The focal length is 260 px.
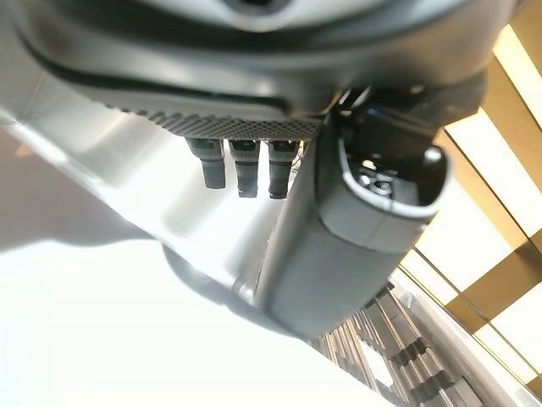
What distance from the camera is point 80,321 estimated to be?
0.239 ft

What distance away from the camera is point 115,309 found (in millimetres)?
80

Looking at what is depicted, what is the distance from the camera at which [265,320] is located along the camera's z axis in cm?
10.4

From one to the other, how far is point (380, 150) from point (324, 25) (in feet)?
0.090

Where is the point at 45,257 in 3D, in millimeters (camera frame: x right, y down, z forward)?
(-82, 15, 88)

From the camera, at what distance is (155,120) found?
0.073 m

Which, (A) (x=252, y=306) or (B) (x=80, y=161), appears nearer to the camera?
(A) (x=252, y=306)

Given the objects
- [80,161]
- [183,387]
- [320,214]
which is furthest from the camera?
[80,161]

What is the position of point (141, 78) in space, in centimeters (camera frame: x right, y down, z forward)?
(-2.8, -2.7, 5.1)

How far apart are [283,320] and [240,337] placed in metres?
0.024

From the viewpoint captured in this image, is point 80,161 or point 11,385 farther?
point 80,161

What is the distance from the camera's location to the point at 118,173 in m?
0.160

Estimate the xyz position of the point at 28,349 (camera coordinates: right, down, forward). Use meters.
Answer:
(-0.089, 0.047, 0.088)

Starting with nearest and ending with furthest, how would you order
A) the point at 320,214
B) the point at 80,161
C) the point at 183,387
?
the point at 320,214, the point at 183,387, the point at 80,161

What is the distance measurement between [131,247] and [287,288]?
6.4 centimetres

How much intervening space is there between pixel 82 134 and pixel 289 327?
15.6 centimetres

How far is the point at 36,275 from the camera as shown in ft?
0.264

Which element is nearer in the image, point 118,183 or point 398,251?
point 398,251

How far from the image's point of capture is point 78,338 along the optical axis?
6.9cm

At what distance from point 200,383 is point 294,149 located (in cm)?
10.6

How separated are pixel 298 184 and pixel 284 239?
0.018 m

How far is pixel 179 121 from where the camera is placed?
0.241 ft

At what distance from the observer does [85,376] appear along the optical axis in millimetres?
87
